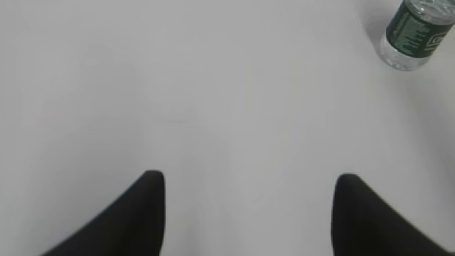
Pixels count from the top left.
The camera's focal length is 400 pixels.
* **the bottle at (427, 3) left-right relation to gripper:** Right.
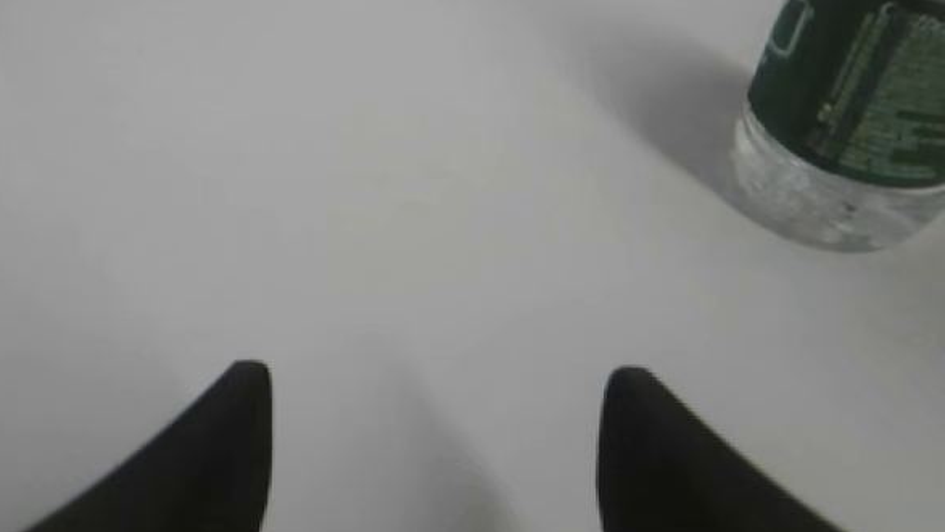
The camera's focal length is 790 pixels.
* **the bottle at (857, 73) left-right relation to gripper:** Right.
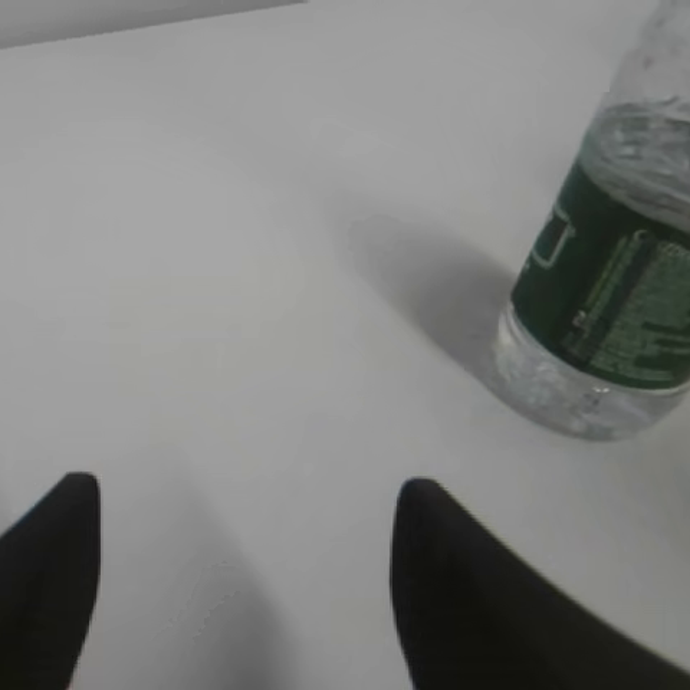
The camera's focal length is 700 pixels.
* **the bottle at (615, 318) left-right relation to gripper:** Right.
